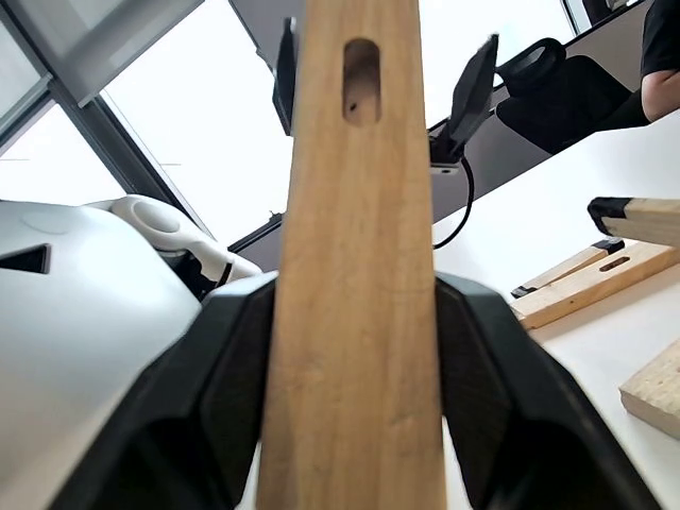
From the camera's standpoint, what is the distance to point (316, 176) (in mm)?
88

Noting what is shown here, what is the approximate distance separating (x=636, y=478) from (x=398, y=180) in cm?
7.5

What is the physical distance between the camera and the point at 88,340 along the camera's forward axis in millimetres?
147

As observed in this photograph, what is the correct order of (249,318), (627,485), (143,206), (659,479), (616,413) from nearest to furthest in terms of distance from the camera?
(627,485)
(249,318)
(659,479)
(616,413)
(143,206)

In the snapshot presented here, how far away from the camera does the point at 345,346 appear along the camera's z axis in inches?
2.97

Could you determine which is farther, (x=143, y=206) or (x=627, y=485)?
(x=143, y=206)

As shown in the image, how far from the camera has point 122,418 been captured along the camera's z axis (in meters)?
0.05

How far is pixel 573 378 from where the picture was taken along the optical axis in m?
0.06

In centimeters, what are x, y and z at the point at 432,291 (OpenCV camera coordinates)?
(2.2, 0.5, 8.0)

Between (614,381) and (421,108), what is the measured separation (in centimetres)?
26.9

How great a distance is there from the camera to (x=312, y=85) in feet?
0.31

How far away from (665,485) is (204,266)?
36.4 centimetres

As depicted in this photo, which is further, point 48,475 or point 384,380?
point 48,475

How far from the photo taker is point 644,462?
18.9 centimetres

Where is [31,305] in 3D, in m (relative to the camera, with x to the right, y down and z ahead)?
(-0.136, 0.015, 0.139)

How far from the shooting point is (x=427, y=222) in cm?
8.5

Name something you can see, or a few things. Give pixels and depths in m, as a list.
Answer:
- slotted leg (357, 266): 0.082 m

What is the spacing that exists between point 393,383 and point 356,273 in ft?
0.09
